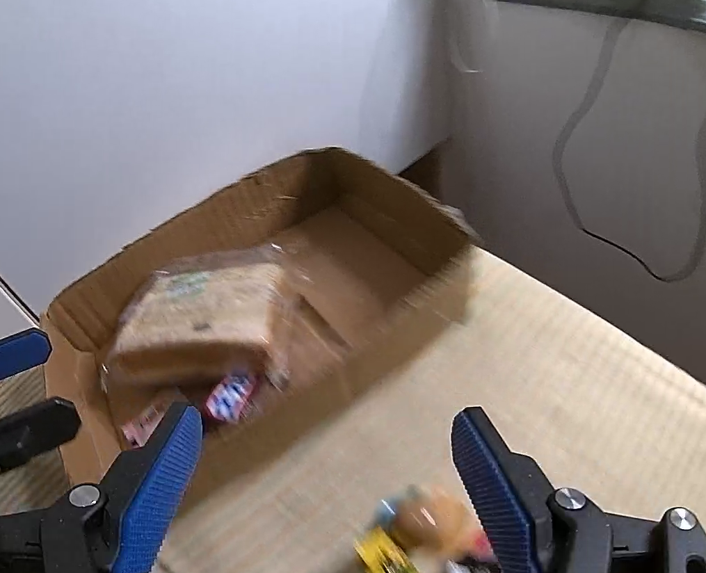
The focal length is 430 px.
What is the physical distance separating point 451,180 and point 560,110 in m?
0.26

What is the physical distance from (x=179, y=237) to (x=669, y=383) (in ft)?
1.15

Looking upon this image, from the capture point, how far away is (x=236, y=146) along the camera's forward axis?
15.68 inches

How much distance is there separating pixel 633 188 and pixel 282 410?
0.49 m

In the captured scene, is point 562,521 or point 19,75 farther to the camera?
point 19,75

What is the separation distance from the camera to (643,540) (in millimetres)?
58

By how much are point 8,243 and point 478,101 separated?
0.58 meters

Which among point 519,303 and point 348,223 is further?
point 348,223

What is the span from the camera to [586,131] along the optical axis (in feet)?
1.44

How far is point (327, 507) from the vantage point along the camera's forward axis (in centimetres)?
20.4

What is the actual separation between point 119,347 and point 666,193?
57.0 cm

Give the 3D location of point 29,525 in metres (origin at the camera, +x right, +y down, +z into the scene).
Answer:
(-0.063, 0.047, 0.056)

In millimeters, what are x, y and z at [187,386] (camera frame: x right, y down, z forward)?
(-100, 60, 241)

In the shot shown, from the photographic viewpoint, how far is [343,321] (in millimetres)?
276

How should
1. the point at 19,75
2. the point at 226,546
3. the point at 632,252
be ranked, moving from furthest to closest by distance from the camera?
1. the point at 632,252
2. the point at 19,75
3. the point at 226,546

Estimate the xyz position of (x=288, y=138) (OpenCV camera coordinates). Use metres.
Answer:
(-0.068, -0.160, 0.439)

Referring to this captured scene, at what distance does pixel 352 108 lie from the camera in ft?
1.57

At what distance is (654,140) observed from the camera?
14.98 inches

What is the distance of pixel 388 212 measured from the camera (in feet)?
0.99

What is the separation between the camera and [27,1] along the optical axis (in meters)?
0.19

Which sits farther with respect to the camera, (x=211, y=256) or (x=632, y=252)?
(x=632, y=252)

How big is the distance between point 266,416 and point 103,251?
265mm

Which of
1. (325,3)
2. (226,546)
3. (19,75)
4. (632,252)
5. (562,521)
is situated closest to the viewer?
(562,521)
